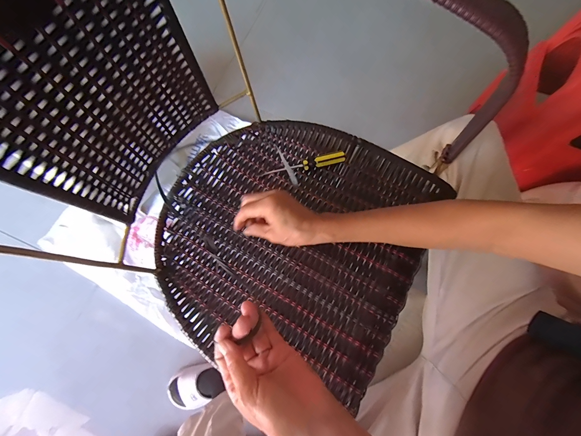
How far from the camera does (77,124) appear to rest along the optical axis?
25.7cm

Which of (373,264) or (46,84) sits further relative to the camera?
(373,264)

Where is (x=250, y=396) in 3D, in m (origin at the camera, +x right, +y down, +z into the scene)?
(-0.033, 0.146, 0.219)

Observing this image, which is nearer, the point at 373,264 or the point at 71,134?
the point at 71,134

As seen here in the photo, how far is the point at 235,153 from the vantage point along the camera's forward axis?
45.1 centimetres

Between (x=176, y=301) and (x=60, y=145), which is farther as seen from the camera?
(x=176, y=301)

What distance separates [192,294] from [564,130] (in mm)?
866

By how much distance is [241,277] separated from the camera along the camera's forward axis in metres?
0.397

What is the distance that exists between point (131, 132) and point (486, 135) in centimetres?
51.5

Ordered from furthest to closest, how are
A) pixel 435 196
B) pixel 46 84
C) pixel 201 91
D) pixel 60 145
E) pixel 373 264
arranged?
pixel 435 196
pixel 373 264
pixel 201 91
pixel 60 145
pixel 46 84

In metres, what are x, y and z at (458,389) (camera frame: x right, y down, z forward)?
(0.208, 0.213, 0.331)

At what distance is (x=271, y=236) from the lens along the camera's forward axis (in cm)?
35.8

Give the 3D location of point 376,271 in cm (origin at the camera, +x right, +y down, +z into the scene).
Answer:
(12.8, 8.0, 39.8)

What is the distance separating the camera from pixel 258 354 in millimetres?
266

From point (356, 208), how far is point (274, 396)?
0.291 m

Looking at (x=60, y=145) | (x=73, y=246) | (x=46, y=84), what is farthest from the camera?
(x=73, y=246)

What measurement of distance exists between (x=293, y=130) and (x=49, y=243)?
925 millimetres

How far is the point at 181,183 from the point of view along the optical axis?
0.436 meters

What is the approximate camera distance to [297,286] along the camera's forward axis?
393 millimetres

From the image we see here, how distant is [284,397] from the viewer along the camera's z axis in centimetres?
22.0

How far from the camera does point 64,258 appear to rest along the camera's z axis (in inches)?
10.55

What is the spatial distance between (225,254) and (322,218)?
0.162m
